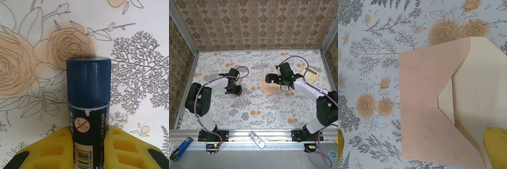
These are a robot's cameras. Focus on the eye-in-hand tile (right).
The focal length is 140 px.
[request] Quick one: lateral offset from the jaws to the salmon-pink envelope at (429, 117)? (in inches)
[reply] Right by 0.9 in.
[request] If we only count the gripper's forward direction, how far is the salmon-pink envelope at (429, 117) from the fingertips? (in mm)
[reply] About 90 mm.
